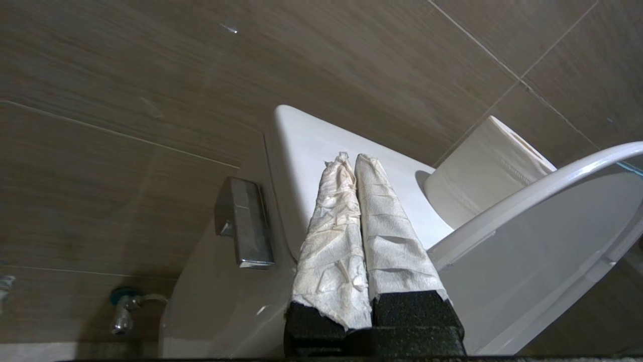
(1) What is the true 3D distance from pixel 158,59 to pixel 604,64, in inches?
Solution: 25.9 in
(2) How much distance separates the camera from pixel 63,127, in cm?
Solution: 36.5 cm
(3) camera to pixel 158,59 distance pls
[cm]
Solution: 34.2 cm
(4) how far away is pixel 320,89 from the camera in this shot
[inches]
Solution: 16.5 in
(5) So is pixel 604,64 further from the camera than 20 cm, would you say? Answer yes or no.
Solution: yes
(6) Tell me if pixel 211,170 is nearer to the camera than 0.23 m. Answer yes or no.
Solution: no
